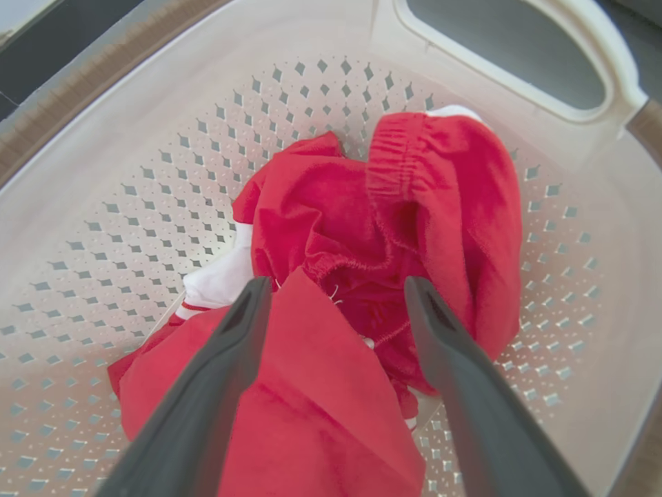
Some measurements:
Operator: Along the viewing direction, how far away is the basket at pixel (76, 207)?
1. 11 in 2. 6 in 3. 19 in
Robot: 2
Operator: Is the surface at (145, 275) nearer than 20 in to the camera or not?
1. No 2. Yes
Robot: 2
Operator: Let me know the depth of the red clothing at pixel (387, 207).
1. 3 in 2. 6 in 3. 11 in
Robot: 2
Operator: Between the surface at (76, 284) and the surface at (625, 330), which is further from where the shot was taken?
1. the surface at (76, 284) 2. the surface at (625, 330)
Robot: 1
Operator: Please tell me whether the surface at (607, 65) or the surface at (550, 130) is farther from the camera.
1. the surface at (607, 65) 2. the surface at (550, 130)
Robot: 2
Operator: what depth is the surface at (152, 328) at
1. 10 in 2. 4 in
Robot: 1
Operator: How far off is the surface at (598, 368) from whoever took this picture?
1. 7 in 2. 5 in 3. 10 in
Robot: 2
